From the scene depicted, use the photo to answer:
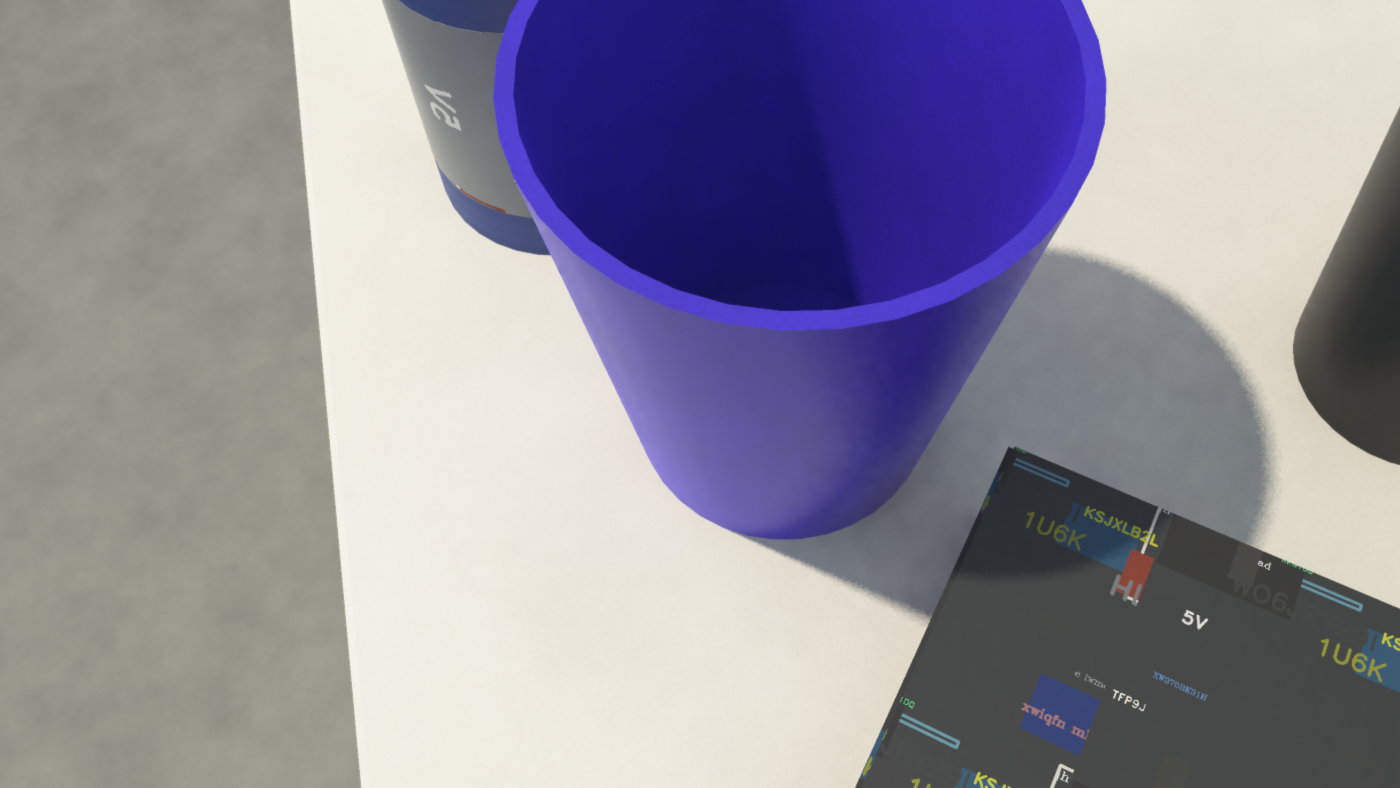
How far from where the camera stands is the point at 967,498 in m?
0.284

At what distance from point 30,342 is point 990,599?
96.7 centimetres

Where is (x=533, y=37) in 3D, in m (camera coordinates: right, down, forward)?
(-0.026, -0.056, 0.210)

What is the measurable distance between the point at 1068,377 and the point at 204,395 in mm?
830

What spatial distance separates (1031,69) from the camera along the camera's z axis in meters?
0.218

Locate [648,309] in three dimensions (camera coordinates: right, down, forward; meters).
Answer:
(-0.007, -0.012, 0.187)

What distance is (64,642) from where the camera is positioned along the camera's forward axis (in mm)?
910

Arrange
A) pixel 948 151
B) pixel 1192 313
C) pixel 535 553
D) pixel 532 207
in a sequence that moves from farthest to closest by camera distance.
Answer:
pixel 1192 313
pixel 535 553
pixel 948 151
pixel 532 207

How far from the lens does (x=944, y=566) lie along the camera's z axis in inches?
10.93

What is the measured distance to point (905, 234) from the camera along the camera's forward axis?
27.5cm

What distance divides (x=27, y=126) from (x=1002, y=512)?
43.26 inches

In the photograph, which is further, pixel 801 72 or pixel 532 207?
pixel 801 72

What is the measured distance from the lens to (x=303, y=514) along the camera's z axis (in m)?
0.949

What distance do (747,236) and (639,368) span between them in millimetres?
85

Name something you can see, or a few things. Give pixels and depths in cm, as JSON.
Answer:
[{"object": "cup", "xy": [795, 216], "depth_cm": 28.8}]

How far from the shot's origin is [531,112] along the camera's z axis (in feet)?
0.691

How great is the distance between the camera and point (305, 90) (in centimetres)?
34.3

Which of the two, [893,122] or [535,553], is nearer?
[893,122]
